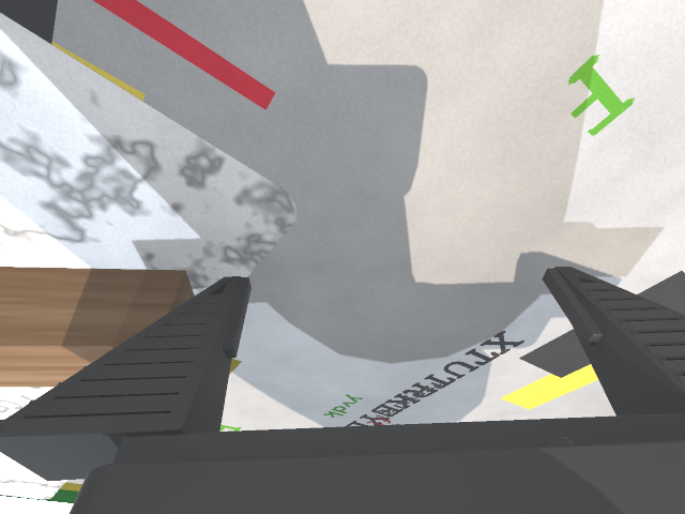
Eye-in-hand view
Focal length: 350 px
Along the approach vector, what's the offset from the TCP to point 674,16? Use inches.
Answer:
0.5 inches
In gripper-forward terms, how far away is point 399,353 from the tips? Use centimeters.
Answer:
1.8 centimeters
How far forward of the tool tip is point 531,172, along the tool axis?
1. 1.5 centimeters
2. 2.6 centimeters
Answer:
1.
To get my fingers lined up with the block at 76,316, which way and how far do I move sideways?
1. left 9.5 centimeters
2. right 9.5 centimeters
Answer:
1.
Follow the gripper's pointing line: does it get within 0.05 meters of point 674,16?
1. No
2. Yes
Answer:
1.
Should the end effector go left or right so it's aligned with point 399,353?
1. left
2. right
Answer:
2.
